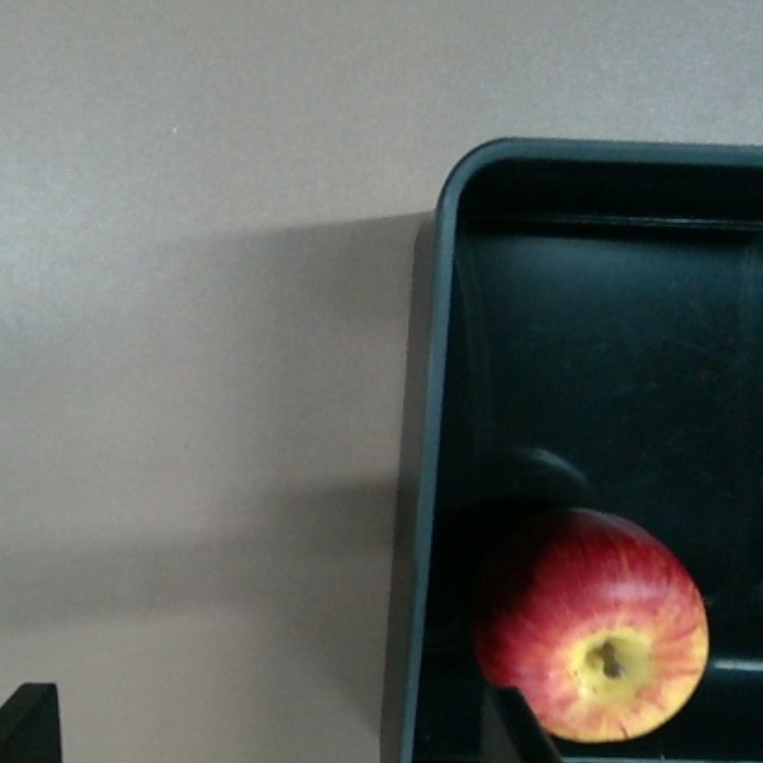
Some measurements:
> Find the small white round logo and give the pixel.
not in this picture
